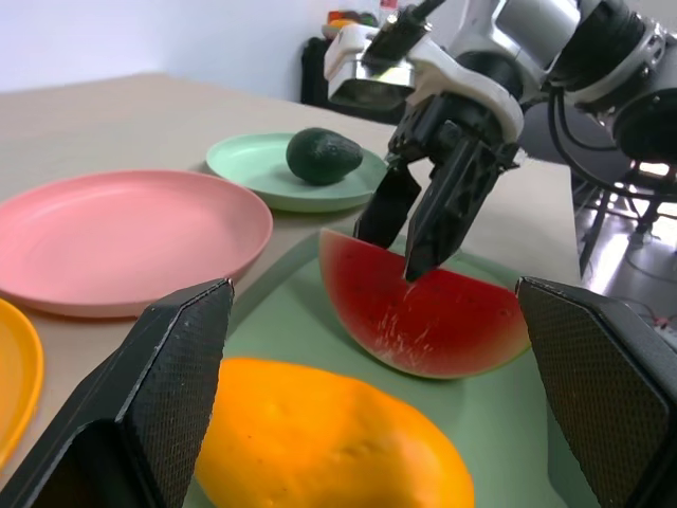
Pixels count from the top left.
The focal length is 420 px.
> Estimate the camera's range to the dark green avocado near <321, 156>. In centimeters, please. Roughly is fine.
The dark green avocado near <321, 156> sits about 39 centimeters away.
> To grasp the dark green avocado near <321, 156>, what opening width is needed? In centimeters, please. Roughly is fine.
Just about 6 centimeters.
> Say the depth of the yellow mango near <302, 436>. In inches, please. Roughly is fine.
It's about 5 inches away.
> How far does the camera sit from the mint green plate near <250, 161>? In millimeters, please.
Estimated at 464 millimeters.
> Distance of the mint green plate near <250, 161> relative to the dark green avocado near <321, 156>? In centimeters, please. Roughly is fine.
I get 11 centimeters.
